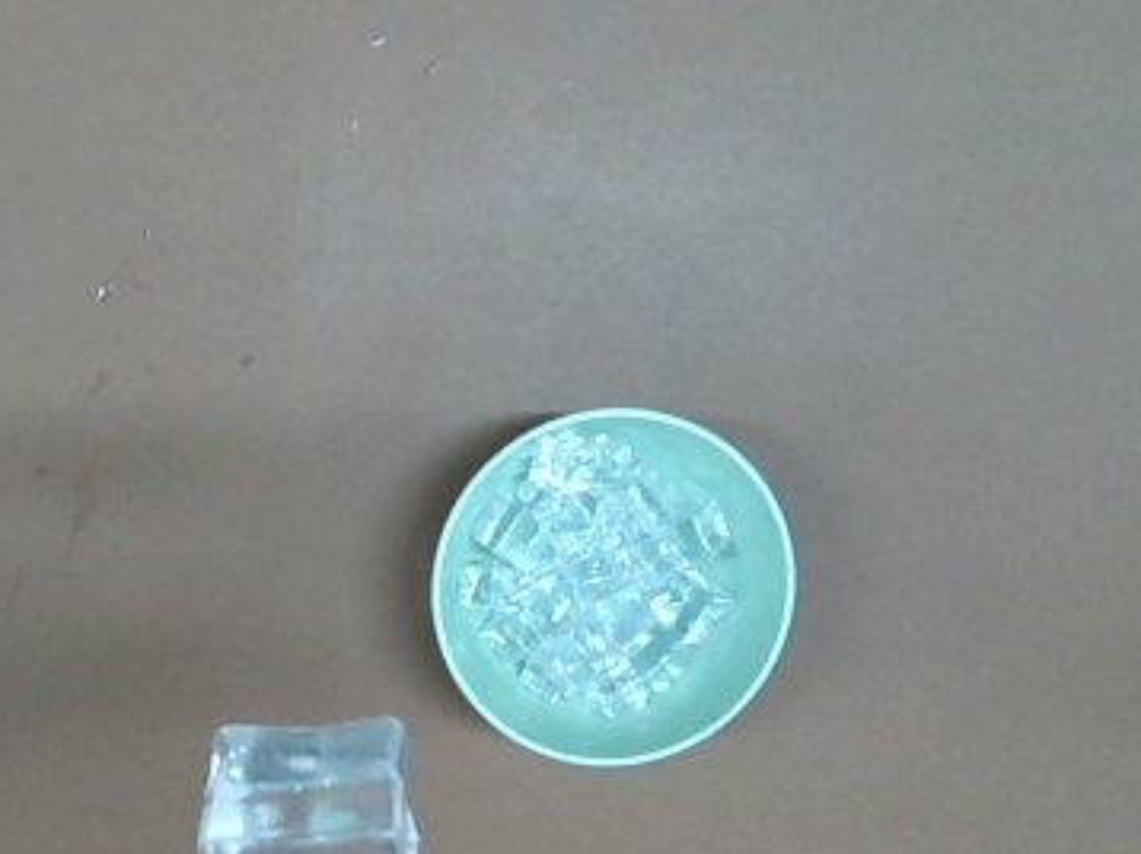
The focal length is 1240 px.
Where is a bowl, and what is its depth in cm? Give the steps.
Pixel: (454, 581)
Opposite edges: (431, 587), (795, 587)
Apparent size = 795 − 431 = 364 px
True size ≈ 13.6 cm
Depth = focal length × true size / apparent size = 1240 × 13.6 / 364 = 46.3 cm
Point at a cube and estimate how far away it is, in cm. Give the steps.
Pixel: (310, 839)
Opposite edges: (198, 845), (415, 834)
Apparent size = √((415 − 198)² + (845 − 834)²) = 217 px
True size ≈ 2.7 cm
Depth = focal length × true size / apparent size = 1240 × 2.7 / 217 = 15.4 cm
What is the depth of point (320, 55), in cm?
47.5
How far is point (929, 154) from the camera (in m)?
0.488
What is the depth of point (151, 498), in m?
0.499
